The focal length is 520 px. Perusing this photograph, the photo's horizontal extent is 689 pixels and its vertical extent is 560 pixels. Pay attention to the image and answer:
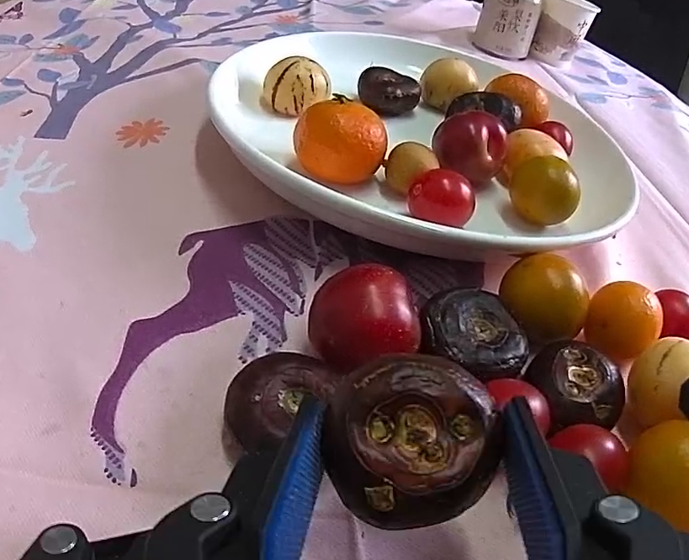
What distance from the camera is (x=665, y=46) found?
4.207 ft

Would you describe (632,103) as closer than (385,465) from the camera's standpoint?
No

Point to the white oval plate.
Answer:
[588,226]

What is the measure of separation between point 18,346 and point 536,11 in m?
0.553

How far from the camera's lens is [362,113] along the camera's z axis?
23.9 cm

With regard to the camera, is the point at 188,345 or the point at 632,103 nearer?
the point at 188,345

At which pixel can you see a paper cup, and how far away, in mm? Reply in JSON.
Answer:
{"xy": [563, 26], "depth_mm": 492}

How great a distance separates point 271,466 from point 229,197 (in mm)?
178

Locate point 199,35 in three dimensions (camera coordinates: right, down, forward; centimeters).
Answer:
(-14.1, -22.6, 43.5)

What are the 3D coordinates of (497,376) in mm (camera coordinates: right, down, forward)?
(52, 33, 171)

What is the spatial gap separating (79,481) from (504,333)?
15.3 cm

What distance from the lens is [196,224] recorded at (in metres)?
0.232

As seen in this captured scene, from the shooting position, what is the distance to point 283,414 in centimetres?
14.5

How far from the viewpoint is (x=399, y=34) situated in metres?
0.506

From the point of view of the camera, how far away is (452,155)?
256mm

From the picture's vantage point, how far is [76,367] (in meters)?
0.167

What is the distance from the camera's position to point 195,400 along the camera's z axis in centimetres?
16.7

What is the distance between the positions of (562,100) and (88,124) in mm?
329

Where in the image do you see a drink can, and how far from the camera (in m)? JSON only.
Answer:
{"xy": [506, 16], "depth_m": 0.486}

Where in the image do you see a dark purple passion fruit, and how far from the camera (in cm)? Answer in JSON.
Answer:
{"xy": [411, 438], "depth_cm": 10.8}

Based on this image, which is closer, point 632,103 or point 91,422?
point 91,422
